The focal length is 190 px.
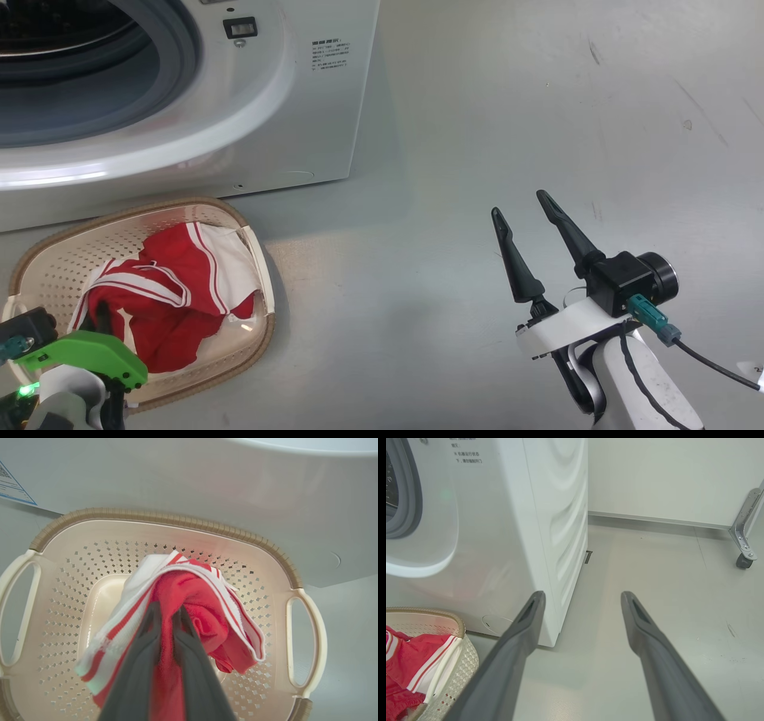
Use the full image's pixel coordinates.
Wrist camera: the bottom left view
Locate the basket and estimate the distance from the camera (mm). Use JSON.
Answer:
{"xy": [162, 516], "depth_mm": 205}

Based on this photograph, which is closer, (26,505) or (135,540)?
(135,540)

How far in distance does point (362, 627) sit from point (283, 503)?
0.40 metres

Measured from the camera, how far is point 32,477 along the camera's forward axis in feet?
0.71

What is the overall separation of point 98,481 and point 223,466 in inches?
5.34

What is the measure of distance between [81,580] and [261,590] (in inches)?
9.22

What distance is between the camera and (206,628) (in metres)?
0.11

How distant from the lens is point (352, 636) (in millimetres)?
415

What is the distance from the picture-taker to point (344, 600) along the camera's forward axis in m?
0.43

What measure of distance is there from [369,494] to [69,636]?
0.35 meters

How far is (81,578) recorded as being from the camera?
250 millimetres

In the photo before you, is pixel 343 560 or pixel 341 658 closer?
pixel 343 560

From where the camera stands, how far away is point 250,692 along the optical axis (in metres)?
0.21

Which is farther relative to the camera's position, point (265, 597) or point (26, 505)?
point (26, 505)

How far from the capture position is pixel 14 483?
0.23 metres

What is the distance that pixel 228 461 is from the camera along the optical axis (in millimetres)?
166

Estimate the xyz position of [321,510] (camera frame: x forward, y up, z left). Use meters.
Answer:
(0.205, 0.069, -0.132)

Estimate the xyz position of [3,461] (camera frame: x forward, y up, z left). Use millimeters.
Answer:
(195, 135, 209)
